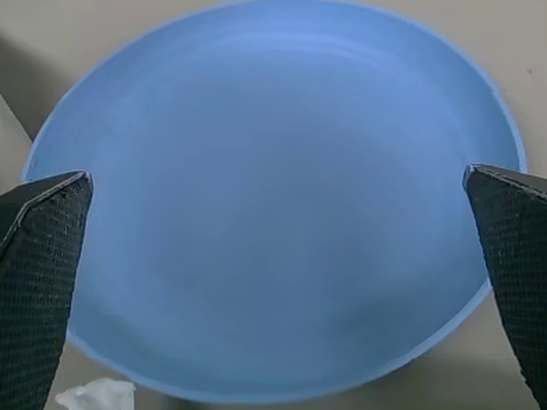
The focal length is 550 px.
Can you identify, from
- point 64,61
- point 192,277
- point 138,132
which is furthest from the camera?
point 64,61

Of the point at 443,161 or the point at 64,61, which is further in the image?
the point at 64,61

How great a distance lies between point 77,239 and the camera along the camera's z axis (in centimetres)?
9.4

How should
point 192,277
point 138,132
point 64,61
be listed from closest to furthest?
point 192,277
point 138,132
point 64,61

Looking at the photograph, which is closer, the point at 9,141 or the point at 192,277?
the point at 192,277

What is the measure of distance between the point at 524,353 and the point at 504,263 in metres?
0.01

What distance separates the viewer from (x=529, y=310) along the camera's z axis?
0.281ft

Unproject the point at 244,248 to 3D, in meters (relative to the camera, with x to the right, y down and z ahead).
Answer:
(-0.011, 0.016, 0.216)

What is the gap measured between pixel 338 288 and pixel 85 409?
0.09 m

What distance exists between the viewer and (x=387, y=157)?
235 mm

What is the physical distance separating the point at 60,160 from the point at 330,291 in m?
0.12

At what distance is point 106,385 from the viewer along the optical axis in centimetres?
15.9

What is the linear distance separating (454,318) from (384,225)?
5.8 centimetres

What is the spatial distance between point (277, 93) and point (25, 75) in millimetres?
150

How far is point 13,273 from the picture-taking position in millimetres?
67

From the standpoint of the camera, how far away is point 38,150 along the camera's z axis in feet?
0.73

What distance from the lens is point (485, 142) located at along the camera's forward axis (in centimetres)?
22.0

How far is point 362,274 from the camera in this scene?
0.21 meters

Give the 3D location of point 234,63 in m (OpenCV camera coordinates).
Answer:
(-0.019, -0.072, 0.273)

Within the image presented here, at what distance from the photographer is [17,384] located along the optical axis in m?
0.07

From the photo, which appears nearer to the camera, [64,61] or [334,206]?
[334,206]

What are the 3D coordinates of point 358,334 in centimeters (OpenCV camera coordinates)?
(2.8, 4.2, 18.7)

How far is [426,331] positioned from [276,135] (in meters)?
0.11
